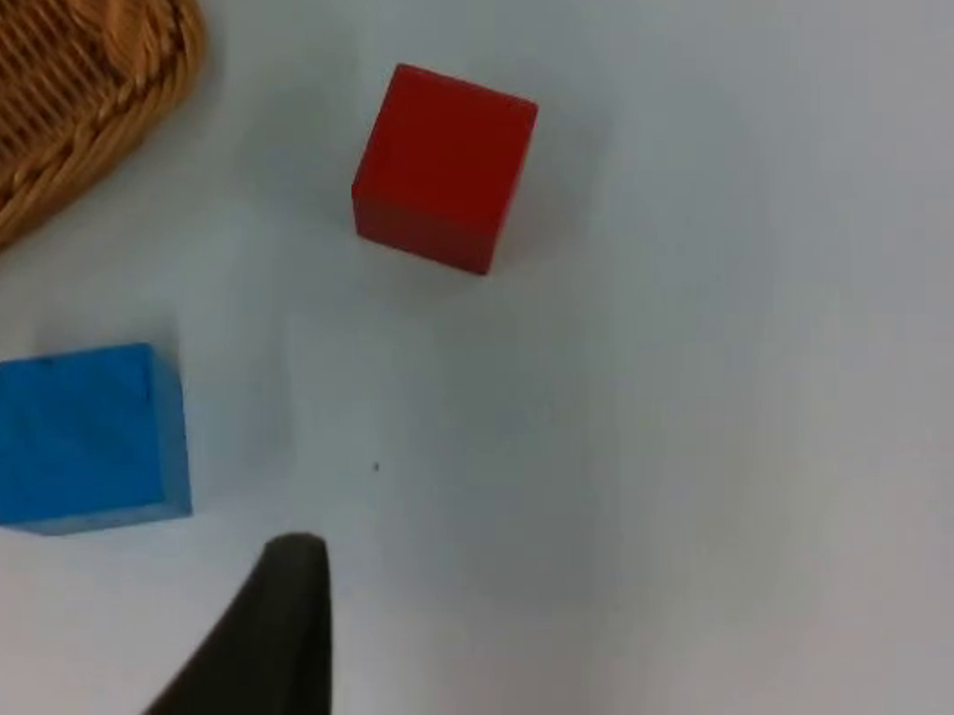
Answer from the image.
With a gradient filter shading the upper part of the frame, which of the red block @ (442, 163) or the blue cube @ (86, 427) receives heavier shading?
the red block
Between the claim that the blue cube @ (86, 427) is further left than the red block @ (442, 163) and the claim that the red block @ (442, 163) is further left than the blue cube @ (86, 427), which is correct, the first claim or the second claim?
the first claim
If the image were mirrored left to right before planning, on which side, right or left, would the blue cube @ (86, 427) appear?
right
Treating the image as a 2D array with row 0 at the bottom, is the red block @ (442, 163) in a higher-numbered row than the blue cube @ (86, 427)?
yes
